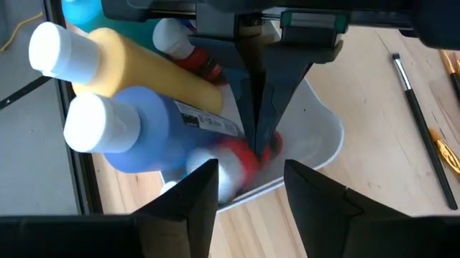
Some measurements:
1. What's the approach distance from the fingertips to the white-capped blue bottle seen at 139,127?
16 millimeters.
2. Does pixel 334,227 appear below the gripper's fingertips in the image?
Yes.
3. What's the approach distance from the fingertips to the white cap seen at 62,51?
25 millimeters.
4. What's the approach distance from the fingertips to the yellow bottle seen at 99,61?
43 millimeters.
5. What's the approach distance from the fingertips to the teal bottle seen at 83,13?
57 millimeters.
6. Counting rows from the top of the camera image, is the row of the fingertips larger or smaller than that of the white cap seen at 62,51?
Larger.
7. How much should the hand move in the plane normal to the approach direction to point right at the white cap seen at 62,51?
Left by 95 millimeters, then up by 54 millimeters.
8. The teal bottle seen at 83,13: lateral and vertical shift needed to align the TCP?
Left by 99 millimeters, then up by 75 millimeters.
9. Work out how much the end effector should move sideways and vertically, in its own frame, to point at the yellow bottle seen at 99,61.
Left by 87 millimeters, then up by 48 millimeters.
